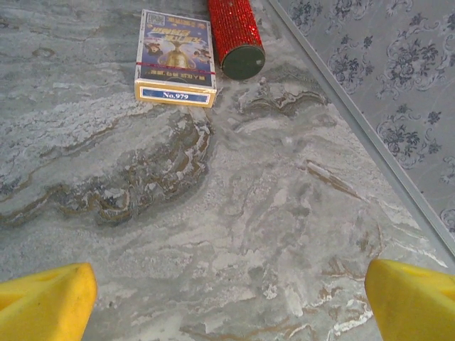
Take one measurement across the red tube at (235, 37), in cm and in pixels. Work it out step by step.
True size ~ 3.8 cm
Opposite edges: (214, 43), (258, 31)
Apparent size = sqrt((258 - 214)**2 + (43 - 31)**2) = 46 px
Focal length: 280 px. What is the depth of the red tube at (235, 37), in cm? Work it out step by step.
Depth = focal length * true size / apparent size = 280 * 3.8 / 46 = 23.1 cm
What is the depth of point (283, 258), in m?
0.178
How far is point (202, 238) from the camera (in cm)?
17.1
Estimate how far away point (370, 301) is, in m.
0.092
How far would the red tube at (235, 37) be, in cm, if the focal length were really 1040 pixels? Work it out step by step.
Depth = focal length * true size / apparent size = 1040 * 3.8 / 46 = 85.9 cm
